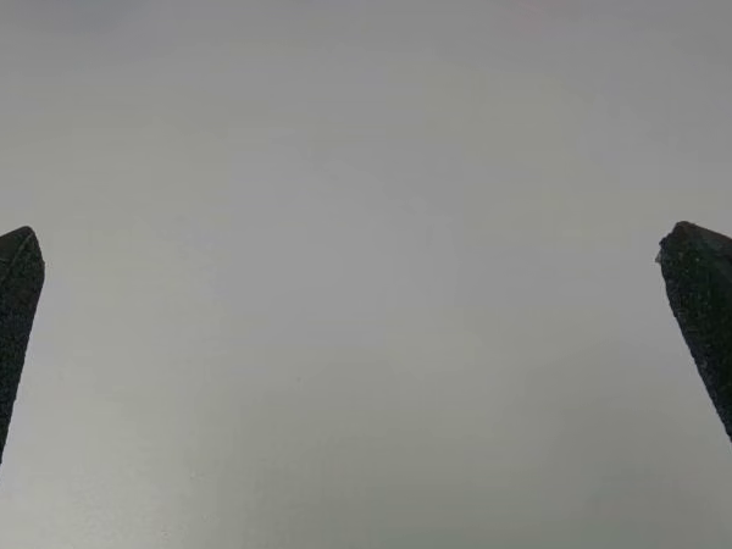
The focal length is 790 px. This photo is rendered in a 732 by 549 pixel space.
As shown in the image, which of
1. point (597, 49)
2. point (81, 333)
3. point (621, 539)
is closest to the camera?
point (621, 539)

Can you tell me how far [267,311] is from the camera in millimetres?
273

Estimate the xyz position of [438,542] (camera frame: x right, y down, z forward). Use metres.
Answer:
(0.019, 0.073, 0.216)

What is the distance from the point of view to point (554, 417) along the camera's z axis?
246 mm

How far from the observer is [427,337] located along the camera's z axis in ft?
0.876

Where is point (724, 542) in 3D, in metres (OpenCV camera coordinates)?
(0.096, 0.072, 0.220)

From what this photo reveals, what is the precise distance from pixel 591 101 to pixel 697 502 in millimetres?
202

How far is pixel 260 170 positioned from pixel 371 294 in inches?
3.27

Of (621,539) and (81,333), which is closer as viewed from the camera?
(621,539)

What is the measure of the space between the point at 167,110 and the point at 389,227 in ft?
0.420

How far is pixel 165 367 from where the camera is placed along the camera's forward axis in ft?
0.832

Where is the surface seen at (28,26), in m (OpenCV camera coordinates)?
(-0.183, -0.135, 0.412)

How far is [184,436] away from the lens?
236mm

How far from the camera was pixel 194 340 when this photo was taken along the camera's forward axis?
0.856 feet

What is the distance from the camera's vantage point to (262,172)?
12.88 inches

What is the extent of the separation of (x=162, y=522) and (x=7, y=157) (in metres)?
0.193

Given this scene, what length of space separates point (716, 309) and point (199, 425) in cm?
16.8

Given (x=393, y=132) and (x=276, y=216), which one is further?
(x=393, y=132)

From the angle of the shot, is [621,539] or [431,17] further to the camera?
[431,17]

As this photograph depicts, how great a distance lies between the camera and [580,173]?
332 millimetres

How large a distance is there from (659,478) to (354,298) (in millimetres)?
111

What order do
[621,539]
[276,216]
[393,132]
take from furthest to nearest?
[393,132]
[276,216]
[621,539]

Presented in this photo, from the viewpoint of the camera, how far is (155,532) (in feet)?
0.700
